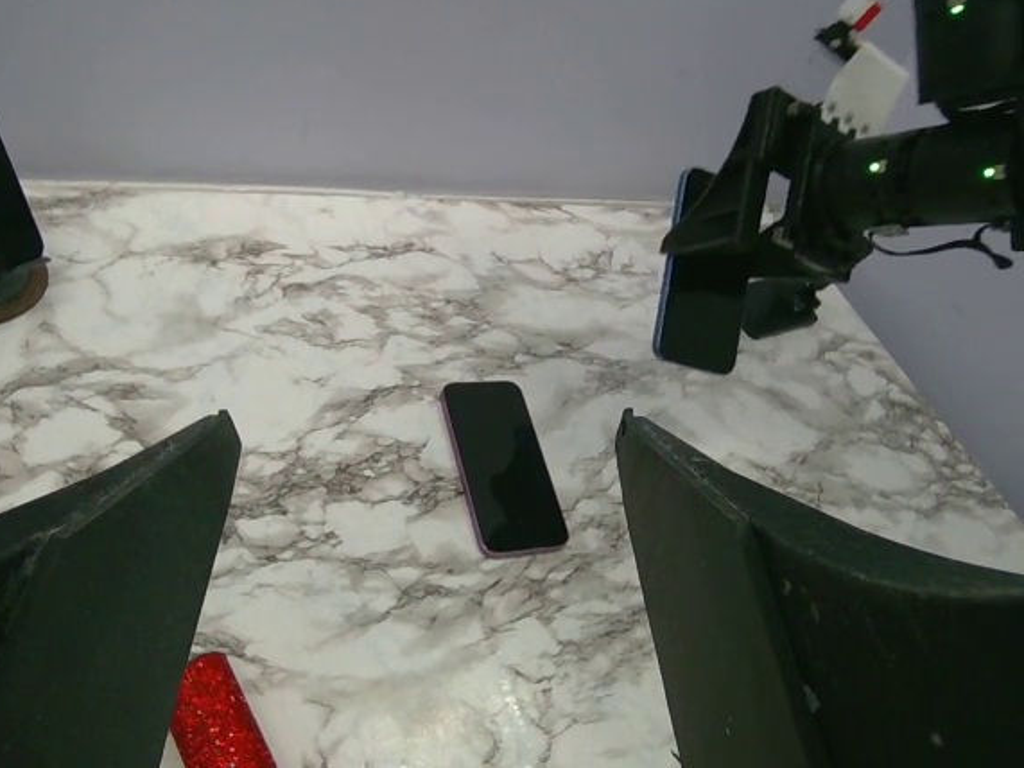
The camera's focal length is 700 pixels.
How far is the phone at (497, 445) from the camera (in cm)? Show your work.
True size ~ 14.4 cm
Endpoints: (480, 383), (527, 553)
Apparent size = sqrt((527 - 480)**2 + (553 - 383)**2) = 176 px
Depth = focal length * true size / apparent size = 700 * 14.4 / 176 = 57.3 cm
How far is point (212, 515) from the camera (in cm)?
13.6
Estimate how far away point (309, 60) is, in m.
0.594
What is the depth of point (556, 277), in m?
0.715
